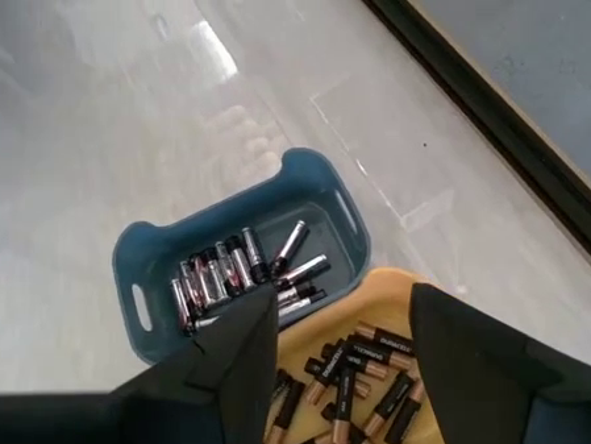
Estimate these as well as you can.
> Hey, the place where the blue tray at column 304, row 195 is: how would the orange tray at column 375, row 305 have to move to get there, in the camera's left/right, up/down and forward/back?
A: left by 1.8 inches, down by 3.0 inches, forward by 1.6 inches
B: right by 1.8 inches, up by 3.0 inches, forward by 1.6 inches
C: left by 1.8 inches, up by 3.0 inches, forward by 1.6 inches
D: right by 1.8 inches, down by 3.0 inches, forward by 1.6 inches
C
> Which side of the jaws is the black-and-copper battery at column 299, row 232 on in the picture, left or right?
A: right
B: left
B
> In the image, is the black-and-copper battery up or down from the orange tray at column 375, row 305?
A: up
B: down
A
